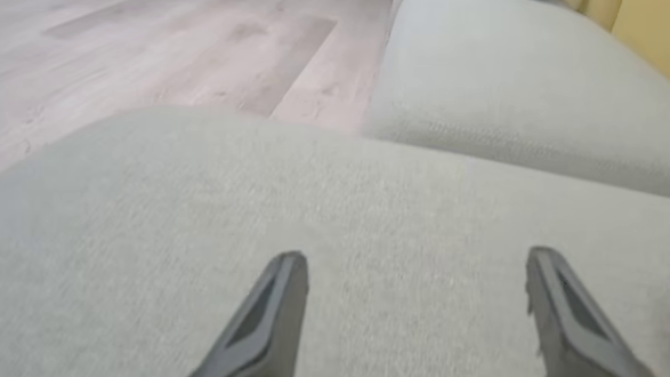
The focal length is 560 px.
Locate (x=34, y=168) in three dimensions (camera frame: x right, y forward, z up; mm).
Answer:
(-198, 399, 13)

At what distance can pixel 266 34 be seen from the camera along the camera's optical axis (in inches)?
81.76

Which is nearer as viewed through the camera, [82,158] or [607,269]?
[607,269]

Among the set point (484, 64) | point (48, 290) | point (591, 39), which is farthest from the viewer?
point (591, 39)

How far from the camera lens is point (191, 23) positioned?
2035mm

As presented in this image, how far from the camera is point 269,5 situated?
2500 mm

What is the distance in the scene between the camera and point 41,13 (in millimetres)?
1878

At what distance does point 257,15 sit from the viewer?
2.288m

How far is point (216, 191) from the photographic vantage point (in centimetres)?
37.7

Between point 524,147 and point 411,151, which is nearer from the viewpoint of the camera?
point 411,151

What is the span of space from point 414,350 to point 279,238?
11.0cm

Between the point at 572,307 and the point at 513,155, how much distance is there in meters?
0.596

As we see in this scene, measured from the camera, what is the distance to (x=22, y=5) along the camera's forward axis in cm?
192.4

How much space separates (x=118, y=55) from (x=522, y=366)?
161.6 centimetres

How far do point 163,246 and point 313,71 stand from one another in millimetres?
1545

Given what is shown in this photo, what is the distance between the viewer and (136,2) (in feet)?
7.056

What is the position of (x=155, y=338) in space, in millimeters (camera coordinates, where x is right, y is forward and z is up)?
(-80, 260, -68)

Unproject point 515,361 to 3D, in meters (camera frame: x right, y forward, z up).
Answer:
(0.088, 0.260, -0.085)

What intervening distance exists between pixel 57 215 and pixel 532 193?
326 mm

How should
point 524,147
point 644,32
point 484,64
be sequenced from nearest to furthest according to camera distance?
point 524,147, point 484,64, point 644,32

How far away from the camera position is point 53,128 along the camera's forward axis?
3.999ft

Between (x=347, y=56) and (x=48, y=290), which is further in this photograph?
(x=347, y=56)

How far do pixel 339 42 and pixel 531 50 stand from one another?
4.352 ft
